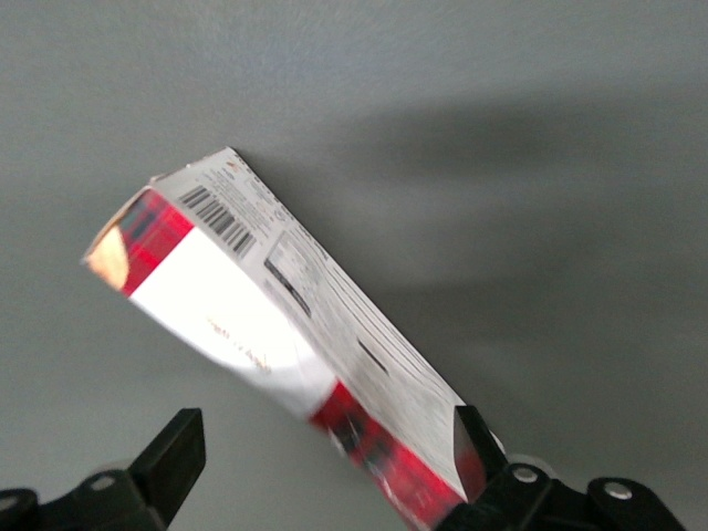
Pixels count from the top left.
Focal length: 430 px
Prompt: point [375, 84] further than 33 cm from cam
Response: no

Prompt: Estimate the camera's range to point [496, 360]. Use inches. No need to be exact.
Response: 10

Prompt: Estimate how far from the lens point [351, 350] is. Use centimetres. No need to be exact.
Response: 18

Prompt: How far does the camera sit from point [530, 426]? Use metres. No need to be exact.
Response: 0.26

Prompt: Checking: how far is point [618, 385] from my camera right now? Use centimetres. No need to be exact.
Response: 24

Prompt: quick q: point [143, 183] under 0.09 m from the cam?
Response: no

